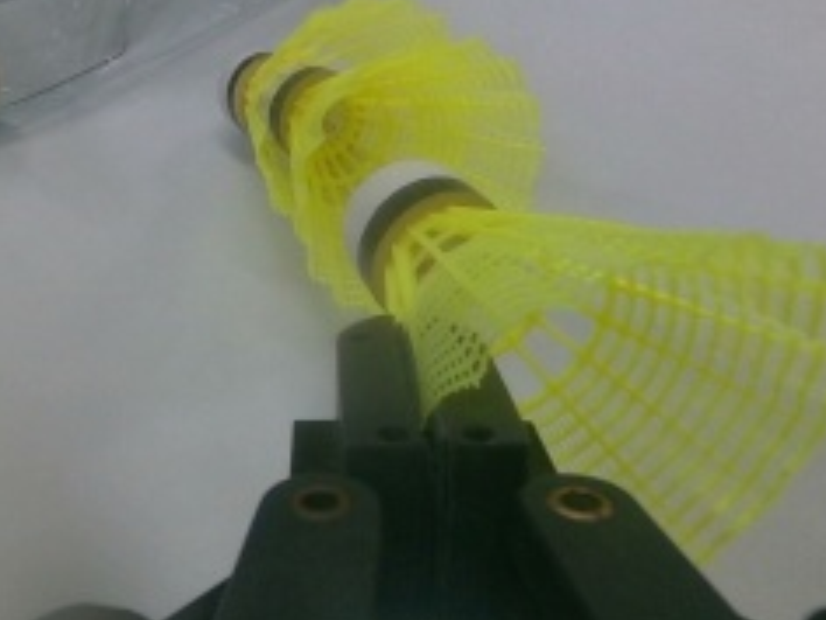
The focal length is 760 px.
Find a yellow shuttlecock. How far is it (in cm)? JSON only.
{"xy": [642, 401], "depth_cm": 14.4}
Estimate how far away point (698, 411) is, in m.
0.14
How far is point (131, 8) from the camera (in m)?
0.33
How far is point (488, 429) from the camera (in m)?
0.08
